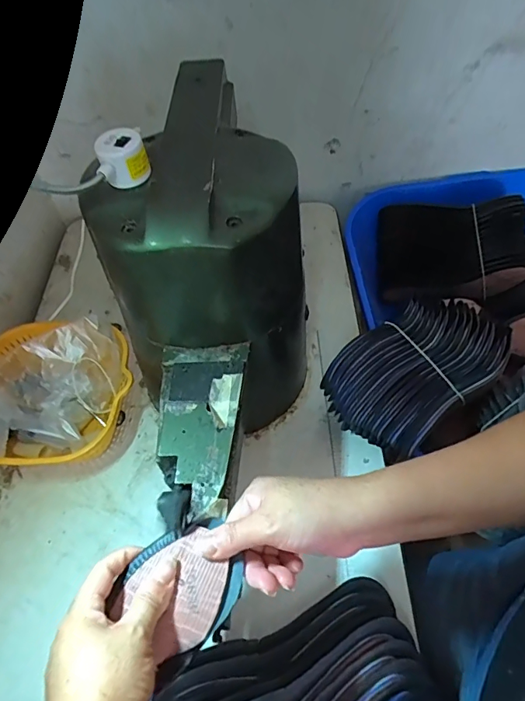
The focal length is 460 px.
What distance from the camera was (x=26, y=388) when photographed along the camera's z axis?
59.1 centimetres

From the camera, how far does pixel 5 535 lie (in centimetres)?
54.5

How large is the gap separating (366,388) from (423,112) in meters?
0.459

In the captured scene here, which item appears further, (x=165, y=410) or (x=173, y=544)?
(x=165, y=410)

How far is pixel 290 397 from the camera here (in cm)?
62.6

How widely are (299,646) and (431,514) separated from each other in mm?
209

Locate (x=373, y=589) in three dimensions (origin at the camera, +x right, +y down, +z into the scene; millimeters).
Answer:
(112, 242, 464)

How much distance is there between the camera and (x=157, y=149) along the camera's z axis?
412mm

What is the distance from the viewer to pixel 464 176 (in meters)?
0.844

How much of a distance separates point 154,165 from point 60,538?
0.432m

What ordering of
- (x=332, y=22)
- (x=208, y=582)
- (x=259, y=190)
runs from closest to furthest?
(x=208, y=582)
(x=259, y=190)
(x=332, y=22)

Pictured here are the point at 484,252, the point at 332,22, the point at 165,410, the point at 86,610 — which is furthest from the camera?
the point at 484,252

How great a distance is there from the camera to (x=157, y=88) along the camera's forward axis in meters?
0.671

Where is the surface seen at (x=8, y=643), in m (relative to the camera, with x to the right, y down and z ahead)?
(-0.267, 0.307, 0.480)

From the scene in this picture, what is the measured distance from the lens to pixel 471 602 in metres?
0.461

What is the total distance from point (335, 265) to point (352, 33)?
1.063ft

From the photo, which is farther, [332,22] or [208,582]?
[332,22]

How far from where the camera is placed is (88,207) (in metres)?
0.391

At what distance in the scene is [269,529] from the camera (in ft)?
1.041

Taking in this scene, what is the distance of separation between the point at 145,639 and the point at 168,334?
10.46 inches

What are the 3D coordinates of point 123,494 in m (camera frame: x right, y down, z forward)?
(-0.172, 0.179, 0.567)

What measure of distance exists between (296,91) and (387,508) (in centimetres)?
70.3

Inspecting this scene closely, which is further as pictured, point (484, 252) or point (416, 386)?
point (484, 252)
